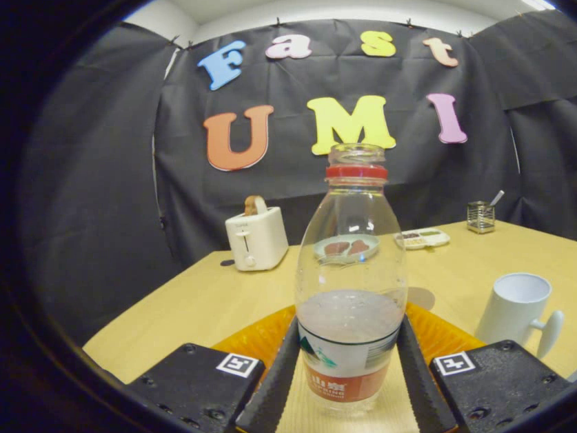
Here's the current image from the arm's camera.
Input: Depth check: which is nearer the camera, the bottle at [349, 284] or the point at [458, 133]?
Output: bottle at [349, 284]
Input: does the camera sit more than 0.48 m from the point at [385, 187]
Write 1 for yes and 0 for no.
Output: 1
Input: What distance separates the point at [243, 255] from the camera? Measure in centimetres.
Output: 59.1
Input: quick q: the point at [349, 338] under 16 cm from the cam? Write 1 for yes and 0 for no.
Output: 1
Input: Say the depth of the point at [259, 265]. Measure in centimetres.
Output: 59.7
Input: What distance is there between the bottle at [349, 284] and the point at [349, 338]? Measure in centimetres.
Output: 3.1
